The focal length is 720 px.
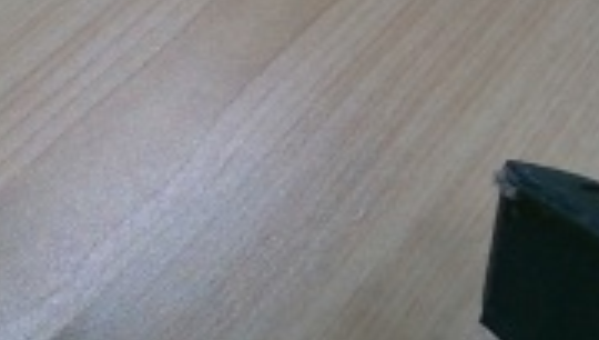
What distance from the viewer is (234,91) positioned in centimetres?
14.3

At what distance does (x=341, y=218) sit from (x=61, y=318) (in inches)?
2.01

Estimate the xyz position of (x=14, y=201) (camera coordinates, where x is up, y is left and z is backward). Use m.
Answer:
(-0.006, 0.052, -0.125)

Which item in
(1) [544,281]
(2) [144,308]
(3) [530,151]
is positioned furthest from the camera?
(3) [530,151]

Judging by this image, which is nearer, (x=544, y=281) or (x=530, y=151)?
(x=544, y=281)

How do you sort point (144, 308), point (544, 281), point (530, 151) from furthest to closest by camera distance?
point (530, 151)
point (144, 308)
point (544, 281)

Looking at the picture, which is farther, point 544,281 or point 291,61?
point 291,61

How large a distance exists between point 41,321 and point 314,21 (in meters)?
0.08

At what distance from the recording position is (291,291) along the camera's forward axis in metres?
0.12

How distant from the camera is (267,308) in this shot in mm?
121

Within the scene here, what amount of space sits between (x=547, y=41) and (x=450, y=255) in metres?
0.05

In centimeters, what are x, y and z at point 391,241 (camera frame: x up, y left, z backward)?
(-1.2, -1.5, -12.9)

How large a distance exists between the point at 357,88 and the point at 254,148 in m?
0.03

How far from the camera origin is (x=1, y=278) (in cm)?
11.8

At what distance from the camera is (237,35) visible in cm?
15.0

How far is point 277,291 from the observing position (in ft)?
0.40

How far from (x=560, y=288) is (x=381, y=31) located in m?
0.08

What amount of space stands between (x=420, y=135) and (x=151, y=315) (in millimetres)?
60

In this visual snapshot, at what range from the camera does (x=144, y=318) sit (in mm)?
117

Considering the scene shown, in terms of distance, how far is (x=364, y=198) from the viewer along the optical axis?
133 mm

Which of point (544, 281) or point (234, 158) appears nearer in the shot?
point (544, 281)

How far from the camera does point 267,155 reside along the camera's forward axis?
136mm

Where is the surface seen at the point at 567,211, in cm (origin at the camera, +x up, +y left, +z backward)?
(-0.5, -2.8, -8.6)
